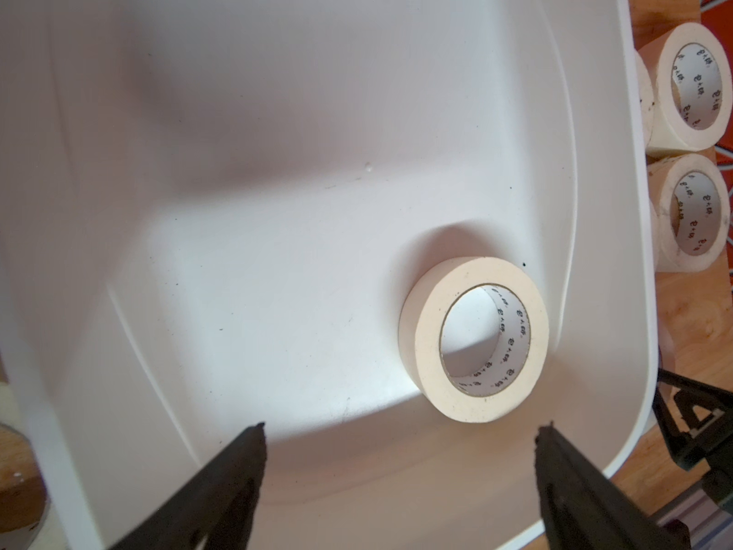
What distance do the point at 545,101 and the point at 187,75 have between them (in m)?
0.27

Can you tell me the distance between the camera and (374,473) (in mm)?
234

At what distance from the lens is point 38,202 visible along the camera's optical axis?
13.4 cm

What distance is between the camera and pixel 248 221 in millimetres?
218

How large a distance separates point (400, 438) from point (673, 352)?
341mm

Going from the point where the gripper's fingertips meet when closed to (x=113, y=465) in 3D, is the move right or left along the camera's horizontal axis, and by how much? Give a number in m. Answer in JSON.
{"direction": "left", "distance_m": 0.114}

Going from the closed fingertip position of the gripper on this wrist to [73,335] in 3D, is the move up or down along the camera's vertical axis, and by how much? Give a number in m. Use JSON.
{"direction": "up", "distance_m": 0.025}

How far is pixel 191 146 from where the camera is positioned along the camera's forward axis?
208mm

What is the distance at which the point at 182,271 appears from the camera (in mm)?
211

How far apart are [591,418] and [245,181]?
0.30m

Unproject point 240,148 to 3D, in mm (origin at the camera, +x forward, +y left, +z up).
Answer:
(215, 84, 80)

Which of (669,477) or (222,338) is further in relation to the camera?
(669,477)

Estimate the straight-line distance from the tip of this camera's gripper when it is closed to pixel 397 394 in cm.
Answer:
15.9

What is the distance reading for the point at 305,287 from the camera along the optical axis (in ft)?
0.75

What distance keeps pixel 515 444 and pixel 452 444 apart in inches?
1.90

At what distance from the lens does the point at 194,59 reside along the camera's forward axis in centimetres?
20.6

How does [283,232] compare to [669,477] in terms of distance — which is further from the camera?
[669,477]

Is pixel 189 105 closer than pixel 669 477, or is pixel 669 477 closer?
pixel 189 105

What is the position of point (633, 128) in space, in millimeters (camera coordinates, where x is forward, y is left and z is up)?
(191, -183, 94)

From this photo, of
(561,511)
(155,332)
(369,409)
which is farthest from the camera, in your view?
(369,409)

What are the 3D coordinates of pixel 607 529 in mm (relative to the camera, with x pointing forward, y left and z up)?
(58, -48, -48)

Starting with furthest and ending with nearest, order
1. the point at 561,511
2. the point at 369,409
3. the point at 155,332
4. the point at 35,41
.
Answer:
the point at 369,409, the point at 155,332, the point at 35,41, the point at 561,511

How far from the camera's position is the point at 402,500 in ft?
0.69

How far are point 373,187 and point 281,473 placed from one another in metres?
0.21

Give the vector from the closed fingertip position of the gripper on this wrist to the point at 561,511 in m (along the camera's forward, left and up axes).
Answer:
(-0.023, -0.039, -0.007)

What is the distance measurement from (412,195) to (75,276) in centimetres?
19.9

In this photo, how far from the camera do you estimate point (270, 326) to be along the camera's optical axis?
0.736 ft
